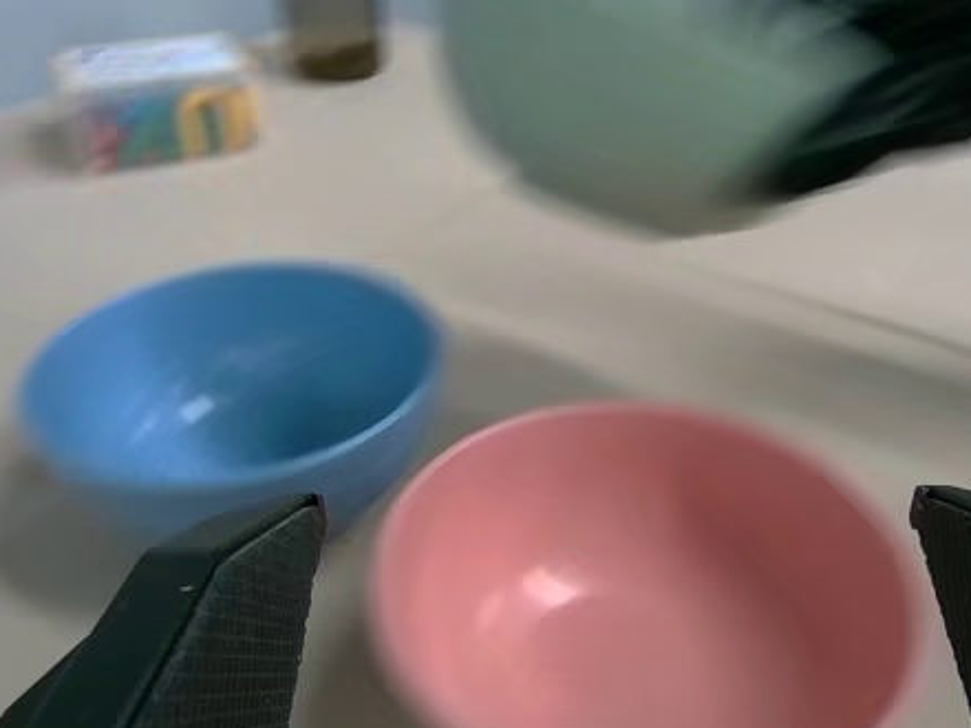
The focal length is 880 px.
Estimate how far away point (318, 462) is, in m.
0.25
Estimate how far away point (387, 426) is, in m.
0.25
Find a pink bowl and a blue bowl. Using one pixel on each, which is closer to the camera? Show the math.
Pink bowl: pixel (645, 618), depth ≈ 25.9 cm
Blue bowl: pixel (219, 391), depth ≈ 34.0 cm
Compare the depths: 25.9 < 34.0
Answer: pink bowl
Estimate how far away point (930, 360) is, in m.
0.38
